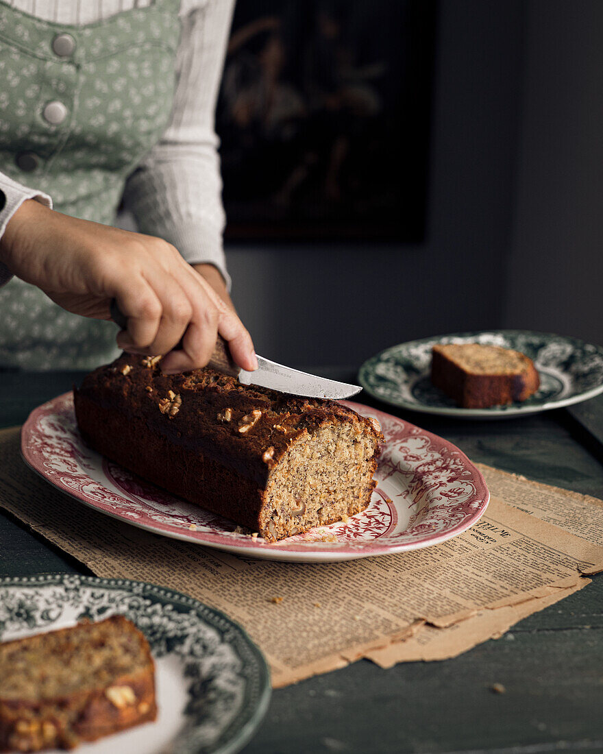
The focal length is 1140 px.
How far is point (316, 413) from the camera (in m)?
0.804
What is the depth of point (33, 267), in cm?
76.2
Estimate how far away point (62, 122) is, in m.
1.046
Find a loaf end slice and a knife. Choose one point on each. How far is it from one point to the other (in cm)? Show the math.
Loaf end slice: pixel (483, 374), depth ≈ 105.5 cm
Knife: pixel (266, 371), depth ≈ 81.0 cm
Difference across the image ≈ 19.4 cm
Depth difference = 105.5 - 81.0 = 24.5 cm
Distance = √(difference across the image² + depth difference²) = √(19.4² + 24.5²) = 31.3 cm
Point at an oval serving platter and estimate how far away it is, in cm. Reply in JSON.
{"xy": [386, 525], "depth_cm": 80.6}
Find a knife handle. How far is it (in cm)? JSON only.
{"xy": [216, 357], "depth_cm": 79.8}
